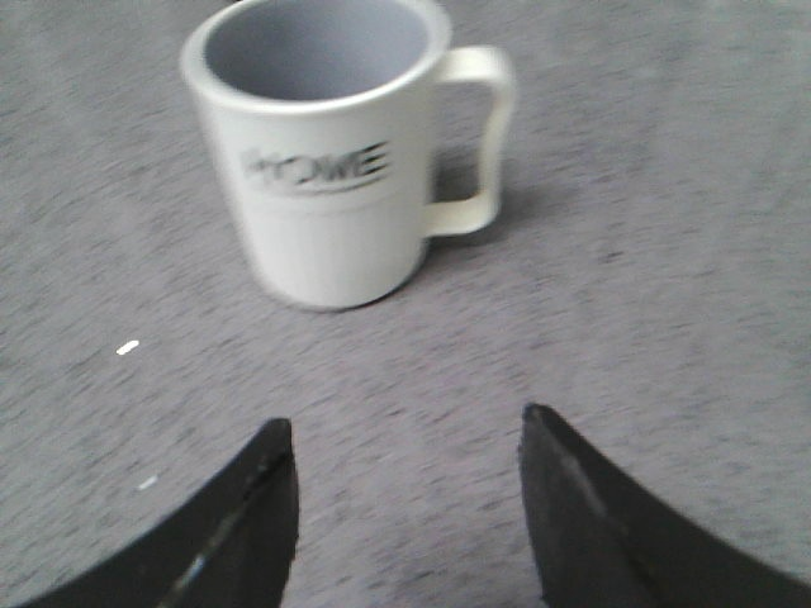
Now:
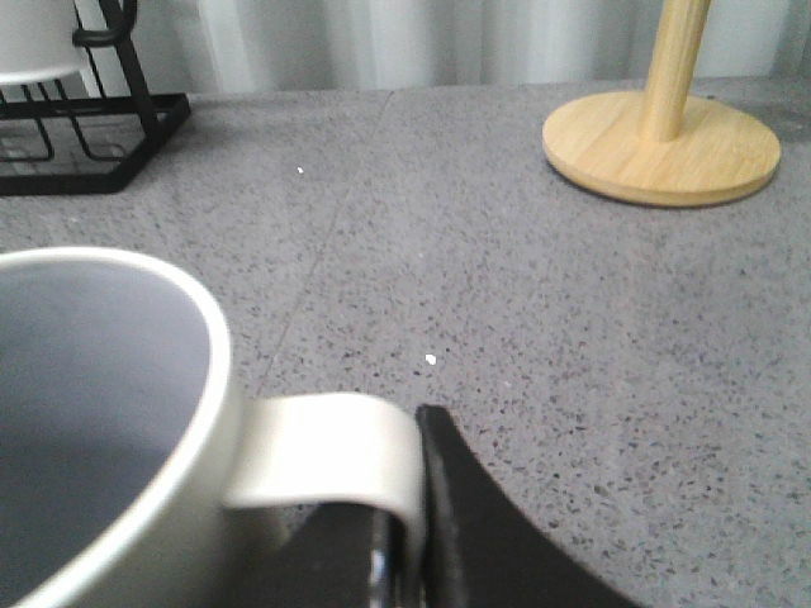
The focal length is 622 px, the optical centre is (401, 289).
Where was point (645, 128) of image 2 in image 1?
out of view
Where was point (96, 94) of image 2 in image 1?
out of view
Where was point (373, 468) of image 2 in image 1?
moved
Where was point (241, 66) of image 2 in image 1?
out of view
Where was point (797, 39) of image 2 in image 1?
out of view
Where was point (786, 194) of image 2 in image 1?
out of view
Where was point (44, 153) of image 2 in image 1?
out of view
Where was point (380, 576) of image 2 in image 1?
on the gripper
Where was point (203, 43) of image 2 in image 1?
out of view
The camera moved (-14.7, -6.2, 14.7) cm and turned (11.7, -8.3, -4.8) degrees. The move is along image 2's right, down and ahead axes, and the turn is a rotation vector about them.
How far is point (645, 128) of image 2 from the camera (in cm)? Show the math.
Match in image 1: out of view, so can't triangulate
Depth by eye ≈ 34.7 cm
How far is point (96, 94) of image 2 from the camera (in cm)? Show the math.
Match in image 1: out of view, so can't triangulate
Depth by eye ≈ 47.5 cm
